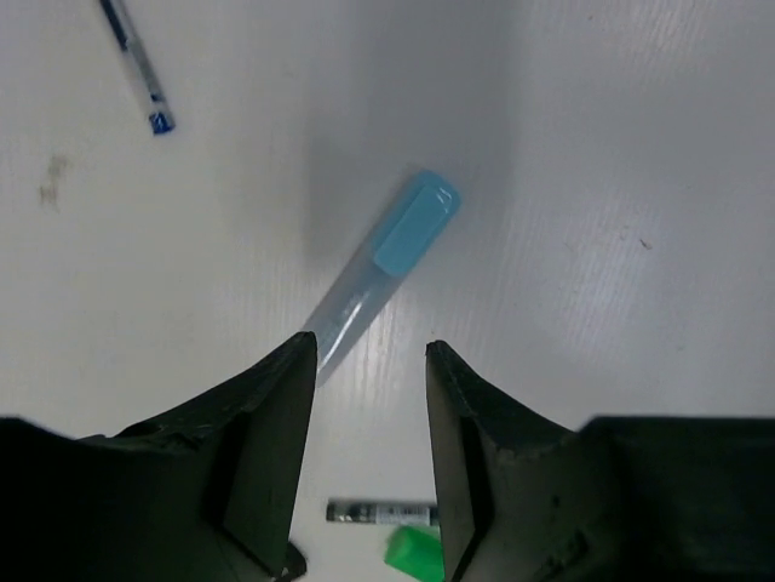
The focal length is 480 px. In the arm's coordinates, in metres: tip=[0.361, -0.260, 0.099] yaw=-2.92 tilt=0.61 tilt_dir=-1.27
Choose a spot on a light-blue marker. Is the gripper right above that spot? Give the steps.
Light-blue marker: pixel (390, 252)
Going straight down, the gripper lands at: (384, 285)
Offset right in the picture ≈ 0.003 m
Offset up in the picture ≈ 0.019 m
Picture right, in the arm's axes = (cos(yaw), sin(yaw)) = (cos(-2.92), sin(-2.92)) = (-0.976, -0.220)
Picture up, in the arm's axes = (-sin(yaw), cos(yaw)) = (0.220, -0.976)
Move = offset right · picture right + offset up · picture up = 0.003 · (-0.976, -0.220) + 0.019 · (0.220, -0.976) = (0.001, -0.019) m
New position = tip + move = (0.361, -0.260) + (0.001, -0.019) = (0.362, -0.279) m
Distance to move = √(0.001² + (-0.019)²) = 0.019 m
Lined up (within 0.02 m)? 0.019 < 0.02, so yes
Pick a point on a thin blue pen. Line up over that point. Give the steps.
Thin blue pen: pixel (138, 68)
Going straight down, the gripper lands at: (384, 285)
Offset right in the picture ≈ -0.105 m
Offset up in the picture ≈ 0.095 m
Picture right, in the arm's axes = (cos(yaw), sin(yaw)) = (cos(-2.92), sin(-2.92)) = (-0.976, -0.220)
Picture up, in the arm's axes = (-sin(yaw), cos(yaw)) = (0.220, -0.976)
Move = offset right · picture right + offset up · picture up = -0.105 · (-0.976, -0.220) + 0.095 · (0.220, -0.976) = (0.123, -0.070) m
New position = tip + move = (0.361, -0.260) + (0.123, -0.070) = (0.484, -0.330) m
Distance to move = √(0.123² + (-0.070)²) = 0.142 m
Lined up before moving (within 0.02 m)? 0.142 ≥ 0.02, so no
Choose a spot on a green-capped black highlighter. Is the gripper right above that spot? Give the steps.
Green-capped black highlighter: pixel (401, 534)
Going straight down, the gripper lands at: (384, 285)
Offset right in the picture ≈ 0.009 m
Offset up in the picture ≈ -0.146 m
Picture right, in the arm's axes = (cos(yaw), sin(yaw)) = (cos(-2.92), sin(-2.92)) = (-0.976, -0.220)
Picture up, in the arm's axes = (-sin(yaw), cos(yaw)) = (0.220, -0.976)
Move = offset right · picture right + offset up · picture up = 0.009 · (-0.976, -0.220) + (-0.146) · (0.220, -0.976) = (-0.041, 0.141) m
New position = tip + move = (0.361, -0.260) + (-0.041, 0.141) = (0.320, -0.119) m
Distance to move = √((-0.041)² + 0.141²) = 0.147 m
Lined up (within 0.02 m)? 0.147 ≥ 0.02, so no
